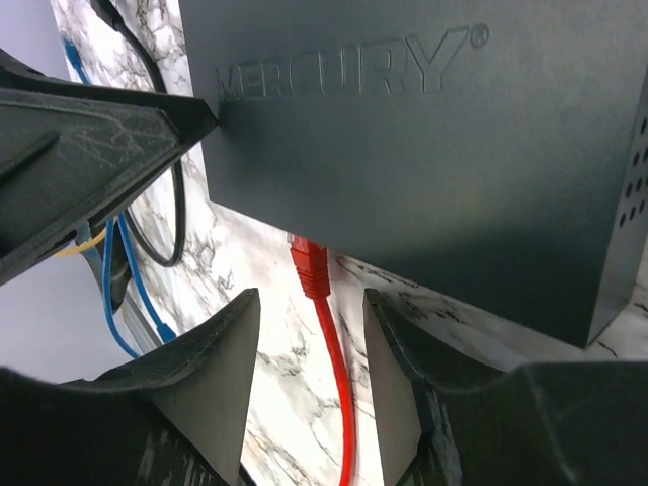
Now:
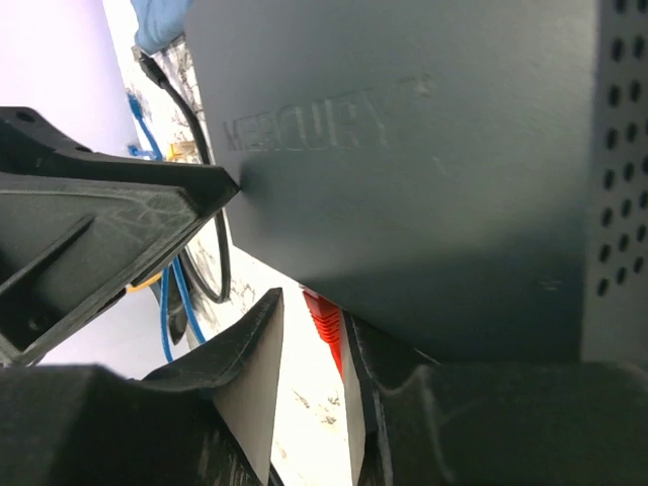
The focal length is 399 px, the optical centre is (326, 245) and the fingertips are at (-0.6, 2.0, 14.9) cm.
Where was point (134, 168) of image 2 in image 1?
[101, 91]
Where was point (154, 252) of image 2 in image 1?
[128, 178]
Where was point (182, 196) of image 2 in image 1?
[163, 118]
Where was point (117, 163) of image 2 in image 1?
[80, 86]
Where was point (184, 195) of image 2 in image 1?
[165, 118]
